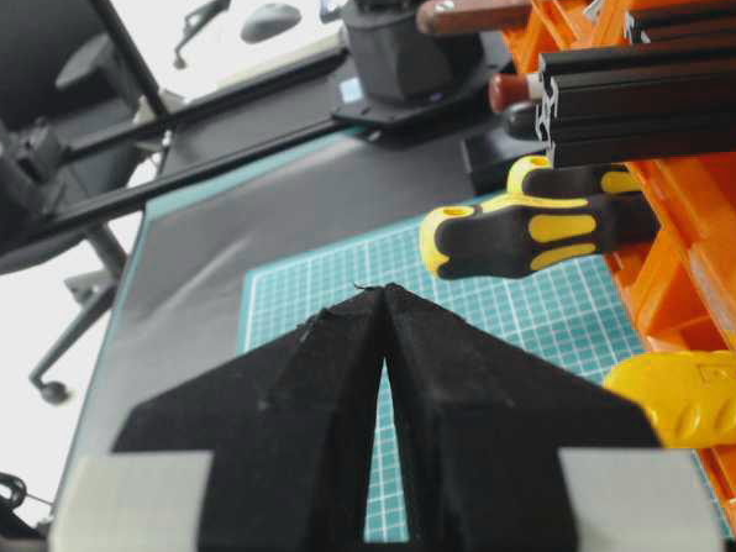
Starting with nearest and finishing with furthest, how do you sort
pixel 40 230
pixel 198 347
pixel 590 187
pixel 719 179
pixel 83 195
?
1. pixel 719 179
2. pixel 590 187
3. pixel 198 347
4. pixel 40 230
5. pixel 83 195

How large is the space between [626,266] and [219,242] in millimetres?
468

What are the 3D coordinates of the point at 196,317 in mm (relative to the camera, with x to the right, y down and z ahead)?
(-138, 34, 646)

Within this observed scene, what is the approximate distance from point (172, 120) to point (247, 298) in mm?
361

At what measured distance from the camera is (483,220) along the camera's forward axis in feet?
0.97

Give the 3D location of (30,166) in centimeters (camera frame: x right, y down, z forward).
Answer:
(-36.6, -11.9, 87.0)

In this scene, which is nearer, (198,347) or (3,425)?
(198,347)

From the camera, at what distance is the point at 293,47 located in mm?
1069

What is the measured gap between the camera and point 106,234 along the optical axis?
1735 millimetres

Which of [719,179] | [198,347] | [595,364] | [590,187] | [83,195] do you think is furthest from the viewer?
[83,195]

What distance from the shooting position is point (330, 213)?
2.259 feet

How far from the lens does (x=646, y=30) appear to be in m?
0.19

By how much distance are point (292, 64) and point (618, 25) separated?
2.419 feet

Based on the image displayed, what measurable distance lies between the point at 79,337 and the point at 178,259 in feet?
4.02

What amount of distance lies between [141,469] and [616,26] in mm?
182

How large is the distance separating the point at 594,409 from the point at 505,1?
0.42 m

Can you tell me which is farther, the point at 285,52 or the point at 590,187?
the point at 285,52

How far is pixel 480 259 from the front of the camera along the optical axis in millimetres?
298

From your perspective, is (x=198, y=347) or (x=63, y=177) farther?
(x=63, y=177)

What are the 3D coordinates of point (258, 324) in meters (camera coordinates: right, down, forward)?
(-0.084, 0.037, 0.614)

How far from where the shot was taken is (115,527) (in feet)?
0.21

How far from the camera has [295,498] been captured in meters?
0.07

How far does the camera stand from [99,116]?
5.322ft
